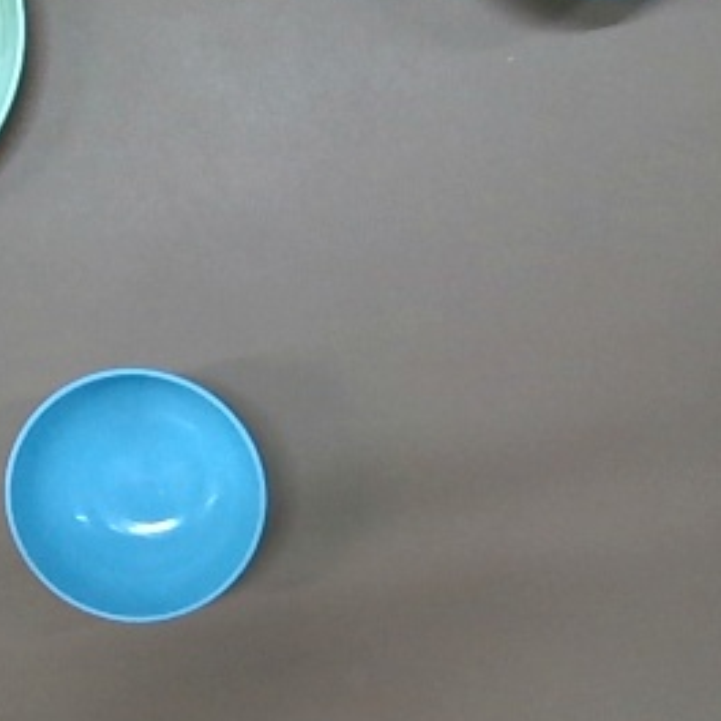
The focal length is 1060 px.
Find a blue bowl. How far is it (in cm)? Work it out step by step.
Pixel: (135, 482)
Edges: (6, 495), (266, 495)
Size in pixels = 266 − 6 = 260 px
Physical size ≈ 13.6 cm
Depth = focal length × physical size / size in pixels = 1060 × 13.6 / 260 = 55.4 cm
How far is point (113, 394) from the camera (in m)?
0.57
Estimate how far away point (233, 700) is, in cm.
62.8
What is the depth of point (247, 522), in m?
0.57
